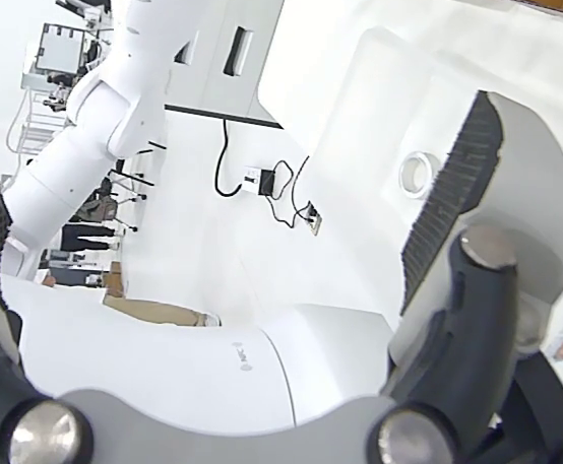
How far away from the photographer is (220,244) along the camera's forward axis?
3273mm

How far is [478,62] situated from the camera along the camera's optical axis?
46.1cm

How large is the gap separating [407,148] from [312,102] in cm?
23.7

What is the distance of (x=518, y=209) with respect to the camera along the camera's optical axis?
84 millimetres

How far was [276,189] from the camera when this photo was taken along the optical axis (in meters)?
2.599

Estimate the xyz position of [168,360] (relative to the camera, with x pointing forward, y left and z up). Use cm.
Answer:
(48.8, 11.3, -12.0)

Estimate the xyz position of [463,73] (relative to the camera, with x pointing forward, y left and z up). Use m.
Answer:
(0.479, -0.178, 0.154)

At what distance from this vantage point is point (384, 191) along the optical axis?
1.928ft

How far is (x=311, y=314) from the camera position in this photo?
1.951 ft

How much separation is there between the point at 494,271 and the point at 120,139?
51.5cm

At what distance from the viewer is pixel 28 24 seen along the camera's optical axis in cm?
509.3

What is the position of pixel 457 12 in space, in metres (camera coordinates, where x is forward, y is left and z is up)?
(0.480, -0.180, 0.221)

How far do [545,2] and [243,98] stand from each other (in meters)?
0.889

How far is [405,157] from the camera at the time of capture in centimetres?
52.5

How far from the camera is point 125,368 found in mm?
461

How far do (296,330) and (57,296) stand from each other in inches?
9.90

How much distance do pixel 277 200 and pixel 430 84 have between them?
2.066 metres
